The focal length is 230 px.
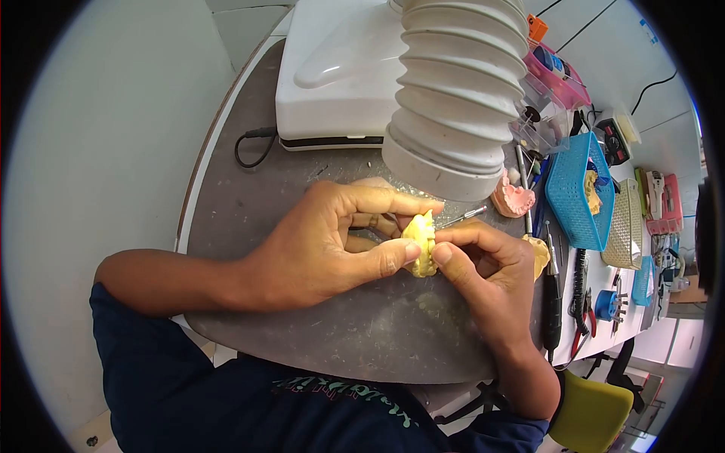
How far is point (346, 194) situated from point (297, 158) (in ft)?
0.322

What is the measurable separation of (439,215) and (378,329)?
125mm

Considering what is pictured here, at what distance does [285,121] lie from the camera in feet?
0.514

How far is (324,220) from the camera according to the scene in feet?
0.453

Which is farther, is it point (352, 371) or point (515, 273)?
point (352, 371)

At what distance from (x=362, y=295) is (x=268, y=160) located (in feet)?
0.520

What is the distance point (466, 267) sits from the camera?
0.462 feet

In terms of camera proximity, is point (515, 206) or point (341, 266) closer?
point (341, 266)

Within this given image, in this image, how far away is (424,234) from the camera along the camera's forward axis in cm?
15.1

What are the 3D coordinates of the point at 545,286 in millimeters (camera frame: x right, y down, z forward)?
(248, 67, 230)

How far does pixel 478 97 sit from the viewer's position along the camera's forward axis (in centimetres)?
6.3

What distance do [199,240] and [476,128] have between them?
241mm

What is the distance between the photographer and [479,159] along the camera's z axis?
8.1 centimetres

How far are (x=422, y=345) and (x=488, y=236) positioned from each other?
12.9 centimetres

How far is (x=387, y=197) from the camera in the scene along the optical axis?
0.148 metres

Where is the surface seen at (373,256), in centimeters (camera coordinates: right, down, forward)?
(0.8, 1.2, 13.6)

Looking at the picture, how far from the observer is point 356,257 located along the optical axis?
13.6 cm

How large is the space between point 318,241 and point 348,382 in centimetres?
23.7

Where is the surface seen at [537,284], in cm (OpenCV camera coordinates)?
(23.1, 6.2, 23.1)

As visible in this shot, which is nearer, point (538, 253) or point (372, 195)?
point (372, 195)

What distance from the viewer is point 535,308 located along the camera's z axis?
22.9 cm
